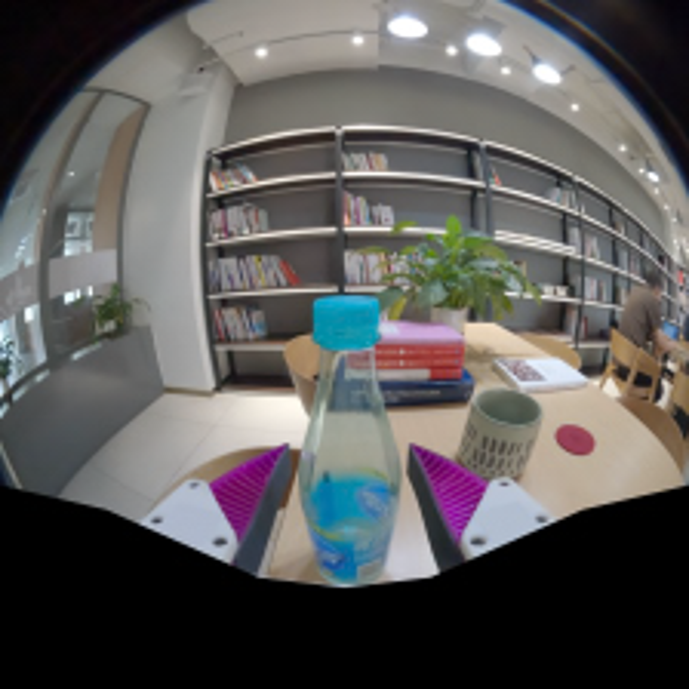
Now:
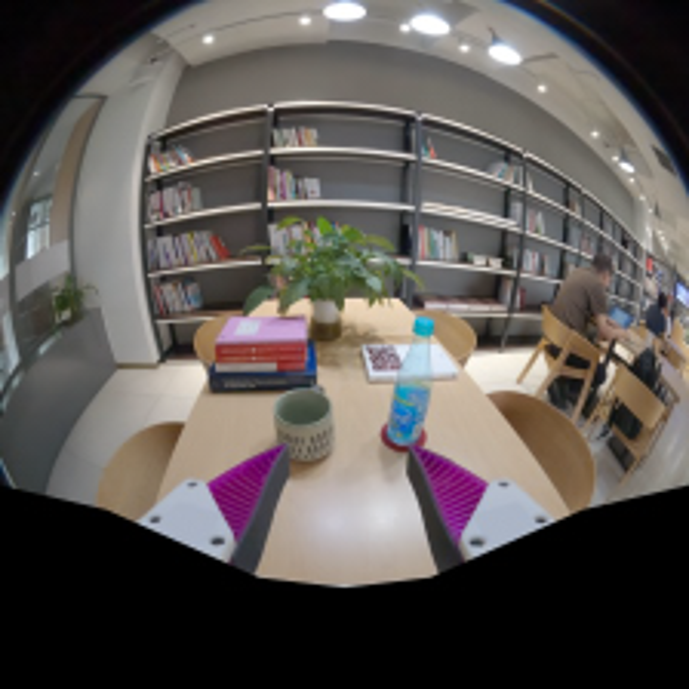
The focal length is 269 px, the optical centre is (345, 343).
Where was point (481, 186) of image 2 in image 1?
[541, 213]
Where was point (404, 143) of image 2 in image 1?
[469, 170]
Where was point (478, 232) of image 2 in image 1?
[543, 261]
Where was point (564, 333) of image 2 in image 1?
[632, 352]
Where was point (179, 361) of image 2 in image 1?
[237, 391]
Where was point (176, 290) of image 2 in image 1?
[239, 316]
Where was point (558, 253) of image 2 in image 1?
[610, 277]
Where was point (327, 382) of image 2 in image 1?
hidden
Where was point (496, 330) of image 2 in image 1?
hidden
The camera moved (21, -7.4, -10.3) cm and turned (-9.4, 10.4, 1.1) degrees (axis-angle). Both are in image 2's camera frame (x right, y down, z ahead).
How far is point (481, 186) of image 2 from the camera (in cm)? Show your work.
In image 1: (541, 213)
Lens distortion: too large to triangulate
Estimated depth ≈ 190.1 cm
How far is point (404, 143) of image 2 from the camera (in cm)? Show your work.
In image 1: (469, 170)
Lens distortion: too large to triangulate
Estimated depth ≈ 169.6 cm
